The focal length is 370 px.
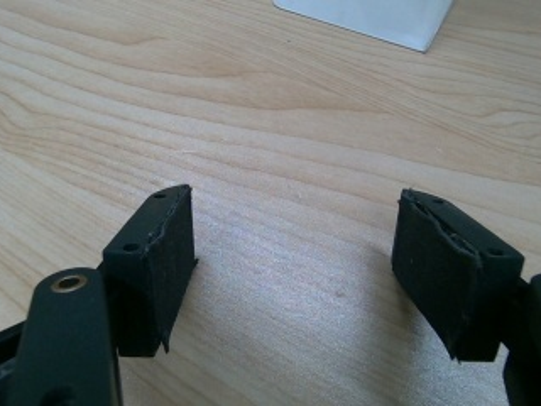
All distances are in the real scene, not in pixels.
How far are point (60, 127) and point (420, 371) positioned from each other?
0.141 meters

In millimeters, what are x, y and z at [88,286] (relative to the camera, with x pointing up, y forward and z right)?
(-14, 62, -31)

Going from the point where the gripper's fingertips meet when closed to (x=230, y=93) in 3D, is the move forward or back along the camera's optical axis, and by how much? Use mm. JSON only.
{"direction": "forward", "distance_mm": 36}

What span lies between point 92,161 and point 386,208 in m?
0.100

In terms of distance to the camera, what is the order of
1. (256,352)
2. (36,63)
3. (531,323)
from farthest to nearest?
1. (36,63)
2. (256,352)
3. (531,323)

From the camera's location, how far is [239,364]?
9.0cm

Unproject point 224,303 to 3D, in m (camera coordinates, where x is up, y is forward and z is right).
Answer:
(-0.027, 0.099, -0.013)

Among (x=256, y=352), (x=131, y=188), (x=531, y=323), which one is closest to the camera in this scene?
(x=531, y=323)

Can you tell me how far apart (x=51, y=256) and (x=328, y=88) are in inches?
4.62

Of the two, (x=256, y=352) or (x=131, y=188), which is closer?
(x=256, y=352)

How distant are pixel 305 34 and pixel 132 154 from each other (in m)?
0.101

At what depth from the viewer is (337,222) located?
115mm

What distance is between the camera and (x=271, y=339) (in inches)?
3.69

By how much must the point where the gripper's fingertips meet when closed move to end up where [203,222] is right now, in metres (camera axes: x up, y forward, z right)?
(0.000, 0.001, -0.028)

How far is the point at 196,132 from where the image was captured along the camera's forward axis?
0.135m

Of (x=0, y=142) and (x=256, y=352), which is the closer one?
(x=256, y=352)

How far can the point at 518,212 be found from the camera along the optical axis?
4.69 inches

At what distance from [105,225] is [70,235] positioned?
1.0cm

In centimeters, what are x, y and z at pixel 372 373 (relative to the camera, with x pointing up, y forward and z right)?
(-4.2, 9.0, 2.5)

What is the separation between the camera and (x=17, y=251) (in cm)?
10.5

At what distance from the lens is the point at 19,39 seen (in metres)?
0.166

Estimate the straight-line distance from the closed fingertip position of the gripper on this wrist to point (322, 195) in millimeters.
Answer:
15

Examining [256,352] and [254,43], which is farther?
[254,43]

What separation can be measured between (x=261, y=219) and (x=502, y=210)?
78 millimetres

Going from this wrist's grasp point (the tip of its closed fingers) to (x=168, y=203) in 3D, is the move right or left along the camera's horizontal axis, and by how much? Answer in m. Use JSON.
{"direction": "left", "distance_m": 0.030}

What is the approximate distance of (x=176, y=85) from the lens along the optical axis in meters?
0.151

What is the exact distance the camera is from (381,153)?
0.132 m
